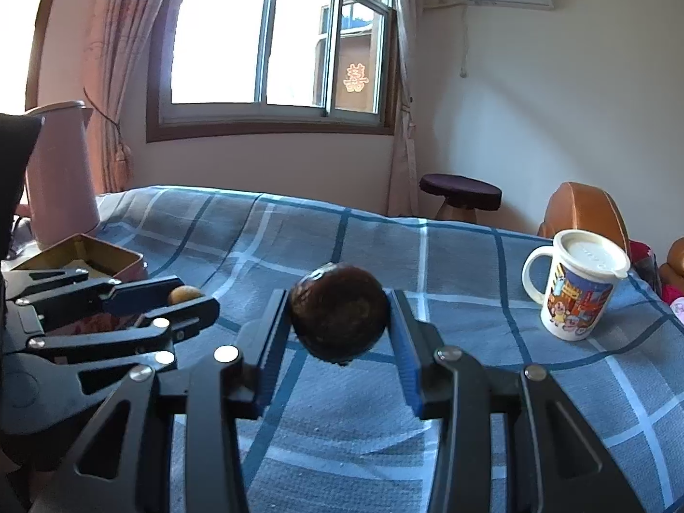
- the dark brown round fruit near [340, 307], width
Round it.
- It measures about 0.04 metres.
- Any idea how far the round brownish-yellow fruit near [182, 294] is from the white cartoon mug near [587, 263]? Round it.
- Looks like 0.34 metres.
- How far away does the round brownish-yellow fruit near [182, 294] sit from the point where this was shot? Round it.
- Roughly 0.15 metres.
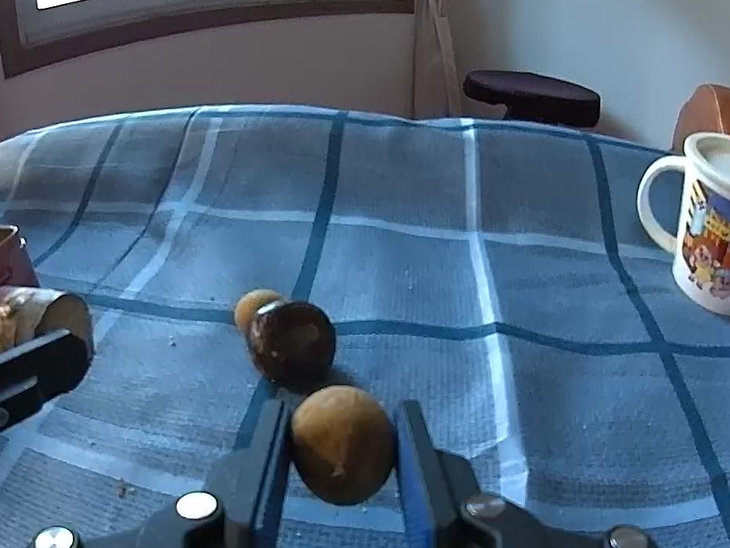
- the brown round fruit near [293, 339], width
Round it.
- It measures about 0.04 metres.
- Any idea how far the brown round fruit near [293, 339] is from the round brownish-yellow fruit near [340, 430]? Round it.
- Looks like 0.10 metres.
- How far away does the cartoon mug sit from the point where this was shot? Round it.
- Roughly 0.24 metres.
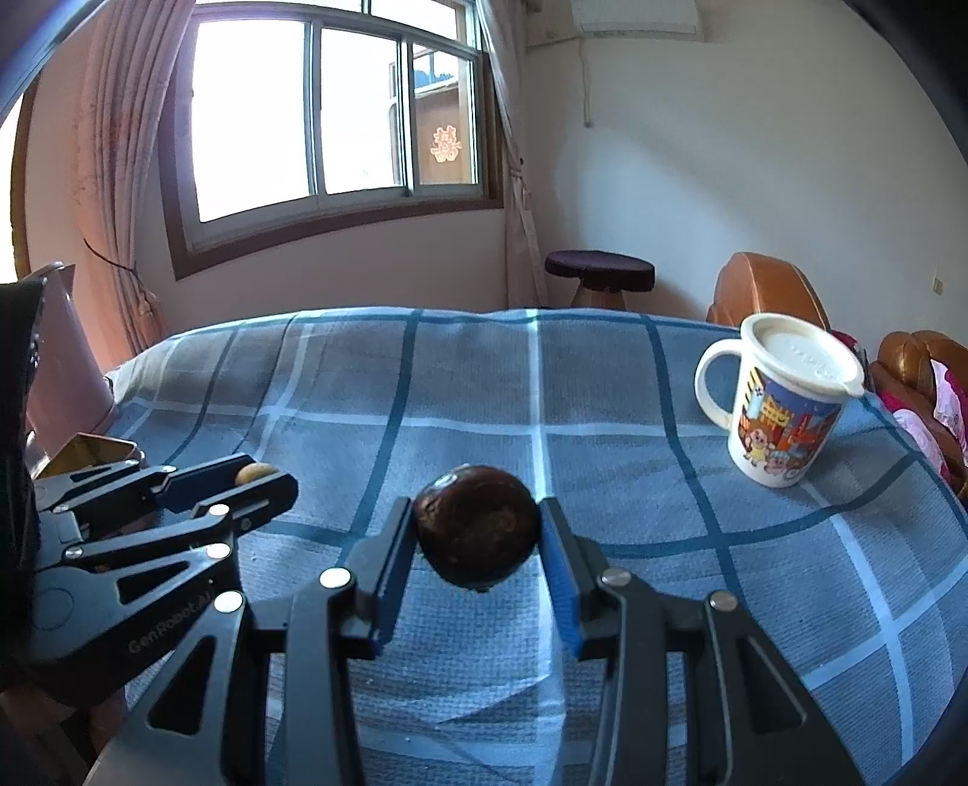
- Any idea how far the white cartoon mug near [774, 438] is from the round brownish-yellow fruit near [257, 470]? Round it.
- Looks like 0.30 metres.
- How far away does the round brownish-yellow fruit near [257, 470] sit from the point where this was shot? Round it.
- Roughly 0.15 metres.
